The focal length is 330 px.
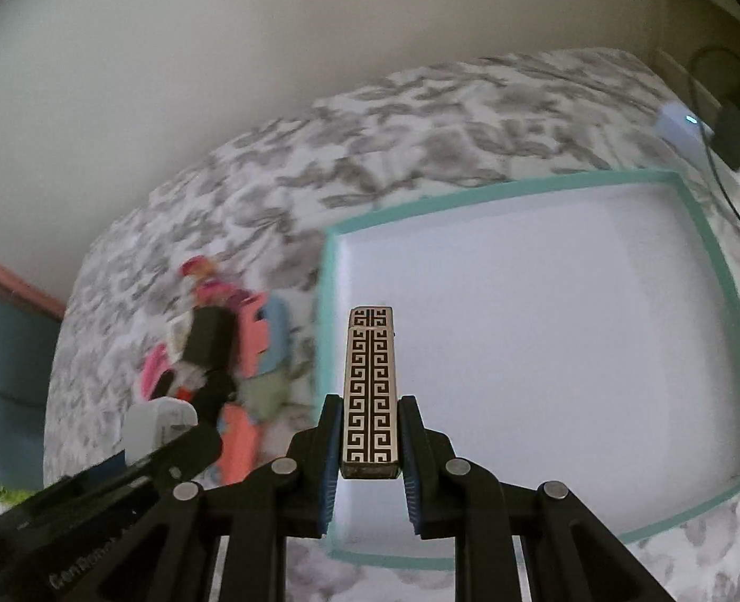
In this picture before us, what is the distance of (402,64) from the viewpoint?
38.7 centimetres

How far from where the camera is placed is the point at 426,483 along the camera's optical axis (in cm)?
7.0

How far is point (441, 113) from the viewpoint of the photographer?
298mm

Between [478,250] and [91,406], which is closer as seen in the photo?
[478,250]

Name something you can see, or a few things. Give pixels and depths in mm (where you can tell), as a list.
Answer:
- patterned bar (370, 391): 110 mm
- teal-rimmed box (730, 285)

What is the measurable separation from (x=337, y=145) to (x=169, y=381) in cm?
31.4

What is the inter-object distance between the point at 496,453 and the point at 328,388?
0.367 ft

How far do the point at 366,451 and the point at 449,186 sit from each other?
224mm

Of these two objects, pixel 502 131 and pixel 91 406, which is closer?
pixel 502 131

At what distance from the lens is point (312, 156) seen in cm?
34.4

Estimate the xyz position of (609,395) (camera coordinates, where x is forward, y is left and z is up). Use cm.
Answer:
(15.0, -14.4, -5.4)

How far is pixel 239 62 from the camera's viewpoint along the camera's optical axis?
1.214 feet

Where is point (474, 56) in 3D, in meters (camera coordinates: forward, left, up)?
(0.331, -0.140, 0.330)

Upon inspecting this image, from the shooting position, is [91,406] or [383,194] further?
[91,406]

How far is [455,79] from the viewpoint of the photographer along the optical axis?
1.044 ft

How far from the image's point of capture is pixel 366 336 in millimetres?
129

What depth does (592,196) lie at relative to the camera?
19.5 cm

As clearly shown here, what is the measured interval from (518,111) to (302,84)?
12.83 inches
